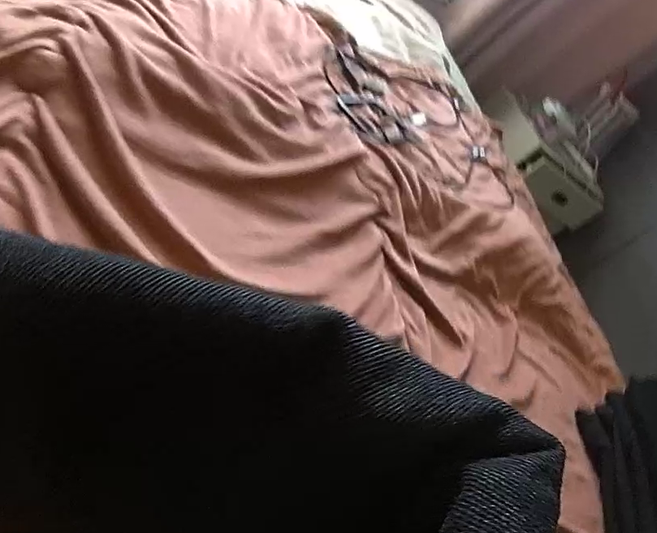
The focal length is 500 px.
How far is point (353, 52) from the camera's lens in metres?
0.786

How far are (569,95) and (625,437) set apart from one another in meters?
1.552

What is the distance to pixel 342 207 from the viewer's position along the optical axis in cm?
51.9

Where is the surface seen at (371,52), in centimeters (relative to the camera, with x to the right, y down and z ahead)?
(5.7, -38.7, 83.8)

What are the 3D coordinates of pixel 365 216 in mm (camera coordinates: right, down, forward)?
(38, -54, 530)

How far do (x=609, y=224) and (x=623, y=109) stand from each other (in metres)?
0.439

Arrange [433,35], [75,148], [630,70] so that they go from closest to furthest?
[75,148], [433,35], [630,70]

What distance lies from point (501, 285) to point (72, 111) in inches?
20.62

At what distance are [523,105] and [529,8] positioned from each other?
360 millimetres

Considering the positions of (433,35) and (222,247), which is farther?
(433,35)

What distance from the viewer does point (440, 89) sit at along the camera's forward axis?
0.906m

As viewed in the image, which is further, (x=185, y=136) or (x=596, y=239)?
(x=596, y=239)

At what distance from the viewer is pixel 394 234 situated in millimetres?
540

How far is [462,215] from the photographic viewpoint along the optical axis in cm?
61.9

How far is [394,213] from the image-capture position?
0.556 meters

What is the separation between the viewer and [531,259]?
2.125 feet

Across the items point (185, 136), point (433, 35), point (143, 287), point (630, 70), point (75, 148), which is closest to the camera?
point (143, 287)

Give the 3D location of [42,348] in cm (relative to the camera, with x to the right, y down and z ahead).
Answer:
(-5.6, 1.2, 8.5)

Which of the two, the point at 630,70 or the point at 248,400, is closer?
the point at 248,400

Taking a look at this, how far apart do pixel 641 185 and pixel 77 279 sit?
1840 millimetres

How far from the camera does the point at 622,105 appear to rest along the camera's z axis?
59.62 inches

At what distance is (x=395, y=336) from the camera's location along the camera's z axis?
17.26 inches

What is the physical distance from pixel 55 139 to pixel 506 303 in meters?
0.535
